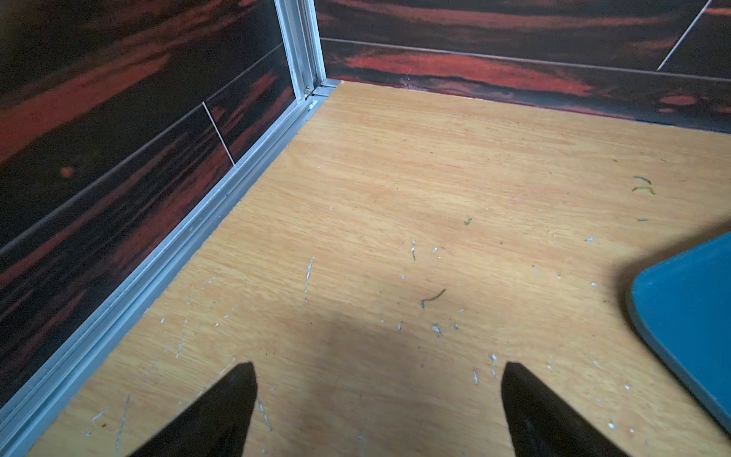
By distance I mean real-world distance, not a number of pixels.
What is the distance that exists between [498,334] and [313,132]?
0.916 feet

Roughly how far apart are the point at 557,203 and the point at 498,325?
136 mm

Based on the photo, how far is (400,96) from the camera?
360mm

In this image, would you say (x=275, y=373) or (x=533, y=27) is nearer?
(x=275, y=373)

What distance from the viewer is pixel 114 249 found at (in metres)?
0.234

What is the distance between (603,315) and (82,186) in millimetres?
399

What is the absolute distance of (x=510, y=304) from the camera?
7.18 inches

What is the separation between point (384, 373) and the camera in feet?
0.519

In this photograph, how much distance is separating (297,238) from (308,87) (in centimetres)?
30.5

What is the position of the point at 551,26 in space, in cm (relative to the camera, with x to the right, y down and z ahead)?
(20.6, -22.4, 29.9)

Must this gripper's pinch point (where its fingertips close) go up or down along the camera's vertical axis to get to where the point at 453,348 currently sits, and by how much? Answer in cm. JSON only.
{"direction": "down", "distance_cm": 2.0}

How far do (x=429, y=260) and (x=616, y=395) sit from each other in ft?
0.429

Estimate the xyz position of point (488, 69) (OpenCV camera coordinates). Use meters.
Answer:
(0.156, -0.208, 0.351)

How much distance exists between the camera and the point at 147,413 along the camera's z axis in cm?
15.0

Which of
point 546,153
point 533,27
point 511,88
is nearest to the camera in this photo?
point 546,153

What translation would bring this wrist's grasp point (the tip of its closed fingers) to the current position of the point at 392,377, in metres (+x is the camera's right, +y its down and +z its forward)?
(0.011, 0.033, 0.062)

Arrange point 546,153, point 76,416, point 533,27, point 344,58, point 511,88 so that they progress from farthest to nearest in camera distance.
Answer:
point 344,58 → point 511,88 → point 533,27 → point 546,153 → point 76,416

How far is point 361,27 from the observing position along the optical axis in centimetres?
36.6

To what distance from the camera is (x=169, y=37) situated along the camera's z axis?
0.237 meters

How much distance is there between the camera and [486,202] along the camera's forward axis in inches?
9.45

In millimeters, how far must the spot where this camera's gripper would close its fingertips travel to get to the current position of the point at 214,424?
51

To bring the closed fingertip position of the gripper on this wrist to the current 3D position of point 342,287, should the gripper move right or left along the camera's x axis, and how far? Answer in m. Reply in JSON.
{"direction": "left", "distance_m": 0.024}

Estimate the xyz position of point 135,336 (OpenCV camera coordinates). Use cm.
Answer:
(-16.5, 6.8, 17.7)

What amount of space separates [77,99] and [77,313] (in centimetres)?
16.4

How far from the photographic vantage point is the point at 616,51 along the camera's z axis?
0.971 ft

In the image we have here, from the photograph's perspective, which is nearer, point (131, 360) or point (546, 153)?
point (131, 360)

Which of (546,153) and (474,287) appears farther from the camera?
(546,153)
